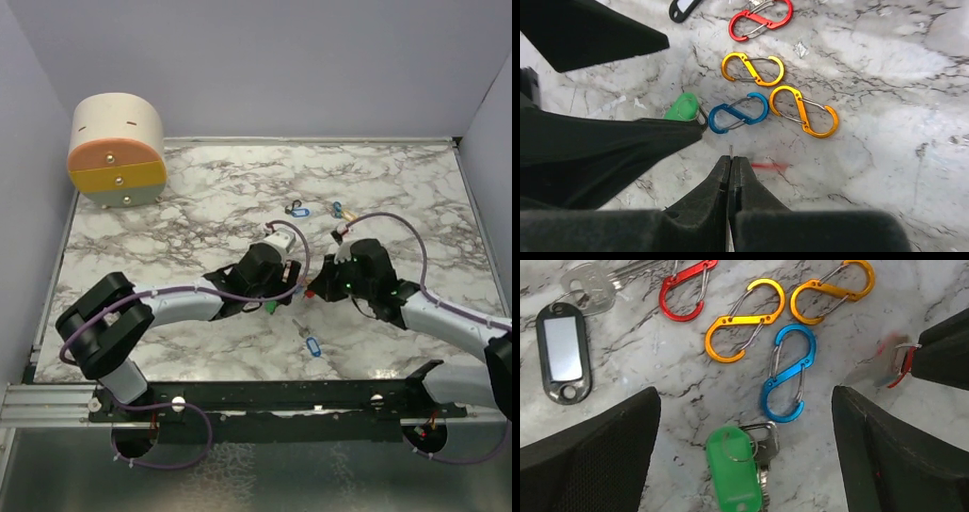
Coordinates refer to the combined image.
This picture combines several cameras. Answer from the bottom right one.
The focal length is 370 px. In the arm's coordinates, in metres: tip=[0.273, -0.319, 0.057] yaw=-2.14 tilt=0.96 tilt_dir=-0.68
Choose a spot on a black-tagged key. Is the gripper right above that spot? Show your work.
Black-tagged key: pixel (564, 349)
Where the gripper would land: (735, 391)
Offset right in the image ≈ -0.082 m
Offset up in the image ≈ 0.021 m
Image right, in the arm's axes = (cos(yaw), sin(yaw)) = (cos(-2.14), sin(-2.14)) = (-0.539, -0.842)
Image up, in the arm's axes = (-sin(yaw), cos(yaw)) = (0.842, -0.539)
Move = offset right * image right + offset up * image up = -0.082 * (-0.539, -0.842) + 0.021 * (0.842, -0.539) = (0.062, 0.058) m
Target = tip + move = (0.273, -0.319) + (0.062, 0.058) = (0.335, -0.261) m
Length of the move = sqrt(0.062^2 + 0.058^2) = 0.085 m
Lined up (within 0.02 m)? 0.085 >= 0.02, so no
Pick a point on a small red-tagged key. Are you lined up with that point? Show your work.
Small red-tagged key: pixel (899, 363)
Where the gripper would land: (735, 391)
Offset right in the image ≈ 0.064 m
Offset up in the image ≈ 0.013 m
Image right, in the arm's axes = (cos(yaw), sin(yaw)) = (cos(-2.14), sin(-2.14)) = (-0.539, -0.842)
Image up, in the arm's axes = (-sin(yaw), cos(yaw)) = (0.842, -0.539)
Move = offset right * image right + offset up * image up = 0.064 * (-0.539, -0.842) + 0.013 * (0.842, -0.539) = (-0.024, -0.061) m
Target = tip + move = (0.273, -0.319) + (-0.024, -0.061) = (0.249, -0.380) m
Length of the move = sqrt((-0.024)^2 + (-0.061)^2) = 0.066 m
Lined up (within 0.02 m)? 0.066 >= 0.02, so no
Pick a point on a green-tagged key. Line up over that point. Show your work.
Green-tagged key: pixel (737, 472)
Where the gripper would land: (735, 391)
Offset right in the image ≈ 0.001 m
Offset up in the image ≈ -0.040 m
Image right, in the arm's axes = (cos(yaw), sin(yaw)) = (cos(-2.14), sin(-2.14)) = (-0.539, -0.842)
Image up, in the arm's axes = (-sin(yaw), cos(yaw)) = (0.842, -0.539)
Move = offset right * image right + offset up * image up = 0.001 * (-0.539, -0.842) + (-0.040) * (0.842, -0.539) = (-0.034, 0.021) m
Target = tip + move = (0.273, -0.319) + (-0.034, 0.021) = (0.239, -0.298) m
Length of the move = sqrt((-0.034)^2 + 0.021^2) = 0.040 m
Lined up before moving (within 0.02 m)? 0.040 >= 0.02, so no
